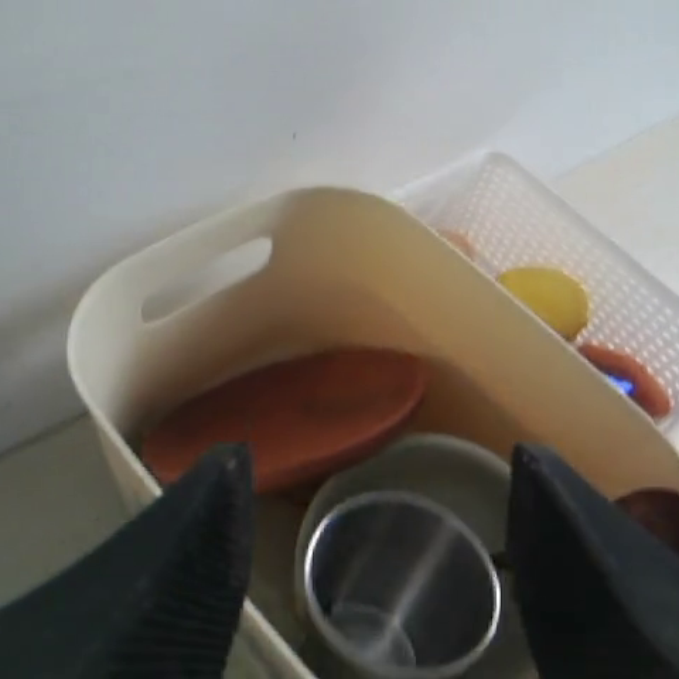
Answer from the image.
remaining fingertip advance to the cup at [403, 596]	16.0 cm
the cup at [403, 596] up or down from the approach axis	Down
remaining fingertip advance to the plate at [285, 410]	21.7 cm
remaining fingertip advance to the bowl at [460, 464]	19.2 cm
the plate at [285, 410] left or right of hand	Left
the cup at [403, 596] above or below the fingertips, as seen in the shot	Below
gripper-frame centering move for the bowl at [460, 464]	Right by 3.8 cm, down by 12.0 cm
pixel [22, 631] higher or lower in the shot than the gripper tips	Lower
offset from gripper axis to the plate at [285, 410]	Left by 5.1 cm, down by 10.4 cm
